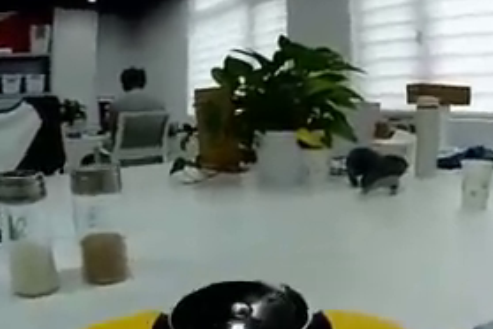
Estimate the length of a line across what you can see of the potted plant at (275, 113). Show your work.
Real size ≈ 29.6 cm
Edge pixels: (235, 128), (348, 87)
Size in pixels = √((348 − 235)² + (128 − 87)²) = 120 px
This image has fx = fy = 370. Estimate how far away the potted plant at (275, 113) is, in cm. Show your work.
Distance from the camera = focal length × real size / size in pixels = 370 × 29.6 / 120 = 91.3 cm
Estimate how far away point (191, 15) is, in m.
4.267
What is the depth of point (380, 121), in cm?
164.3
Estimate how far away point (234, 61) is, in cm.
92.8
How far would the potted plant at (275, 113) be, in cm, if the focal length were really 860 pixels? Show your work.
Distance from the camera = focal length × real size / size in pixels = 860 × 29.6 / 120 = 212.1 cm
